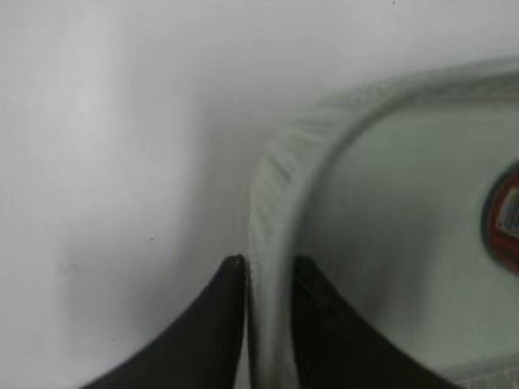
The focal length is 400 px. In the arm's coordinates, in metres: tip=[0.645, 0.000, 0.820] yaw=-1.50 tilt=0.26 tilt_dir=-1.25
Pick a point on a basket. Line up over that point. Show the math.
Basket: at (276, 194)
Going straight down, the gripper lands at: (242, 236)
Error right in the picture ≈ 0.014 m
Error up in the picture ≈ 0.016 m
Picture right, in the arm's axes = (cos(yaw), sin(yaw)) = (cos(-1.50), sin(-1.50)) = (0.071, -0.997)
Picture up, in the arm's axes = (-sin(yaw), cos(yaw)) = (0.997, 0.071)
Move = error right × picture right + error up × picture up = 0.014 × (0.071, -0.997) + 0.016 × (0.997, 0.071) = (0.017, -0.013) m
Goal = tip + move = (0.645, 0.000) + (0.017, -0.013) = (0.662, -0.013) m
Length of the move = √(0.017² + (-0.013)²) = 0.021 m
Lined up to begin with (within 0.02 m)? 0.021 ≥ 0.02, so no
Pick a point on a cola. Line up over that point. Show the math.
Cola: at (504, 218)
Going straight down, the gripper lands at: (242, 236)
Error right in the picture ≈ 0.112 m
Error up in the picture ≈ 0.002 m
Picture right, in the arm's axes = (cos(yaw), sin(yaw)) = (cos(-1.50), sin(-1.50)) = (0.071, -0.997)
Picture up, in the arm's axes = (-sin(yaw), cos(yaw)) = (0.997, 0.071)
Move = error right × picture right + error up × picture up = 0.112 × (0.071, -0.997) + 0.002 × (0.997, 0.071) = (0.010, -0.112) m
Goal = tip + move = (0.645, 0.000) + (0.010, -0.112) = (0.655, -0.112) m
Length of the move = √(0.010² + (-0.112)²) = 0.112 m
Lined up to begin with (within 0.02 m)? 0.112 ≥ 0.02, so no
